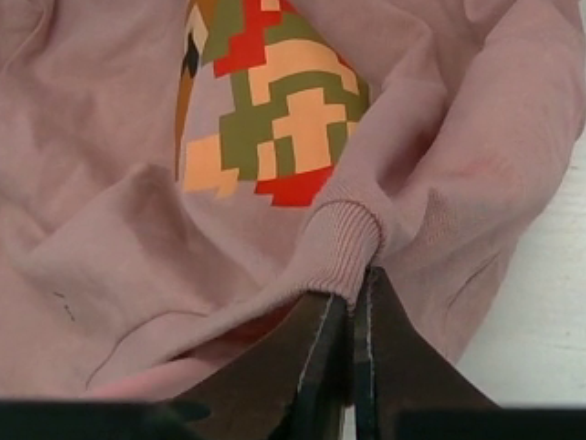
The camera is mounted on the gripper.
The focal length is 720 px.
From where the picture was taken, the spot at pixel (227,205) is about 24.3 centimeters away.
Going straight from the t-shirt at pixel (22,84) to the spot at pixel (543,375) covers 26.6 centimeters.
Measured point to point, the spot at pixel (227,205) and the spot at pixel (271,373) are 15.6 centimeters apart.
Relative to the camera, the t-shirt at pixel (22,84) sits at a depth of 34.6 centimeters.
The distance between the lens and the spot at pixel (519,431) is 3.2 centimeters.
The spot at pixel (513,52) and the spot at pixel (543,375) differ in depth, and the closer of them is the spot at pixel (513,52).
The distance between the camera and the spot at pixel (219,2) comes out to 26.8 centimeters.
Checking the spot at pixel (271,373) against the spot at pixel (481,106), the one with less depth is the spot at pixel (271,373).
